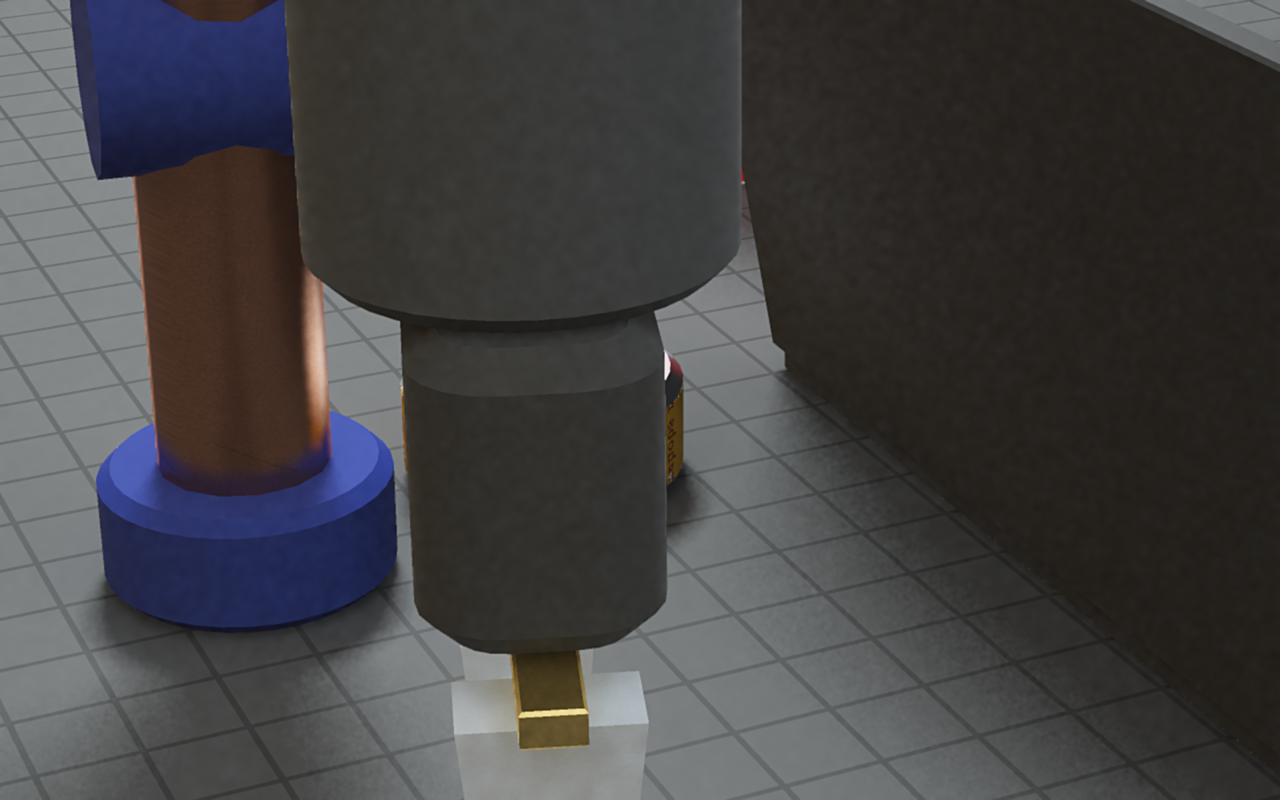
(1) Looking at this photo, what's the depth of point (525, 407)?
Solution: 38.2 centimeters.
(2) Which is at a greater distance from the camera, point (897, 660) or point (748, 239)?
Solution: Point (748, 239).
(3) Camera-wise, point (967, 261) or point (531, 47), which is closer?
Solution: Point (531, 47).
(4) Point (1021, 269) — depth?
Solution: 73.5 centimeters.
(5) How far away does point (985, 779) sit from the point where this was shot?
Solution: 70.3 centimeters.
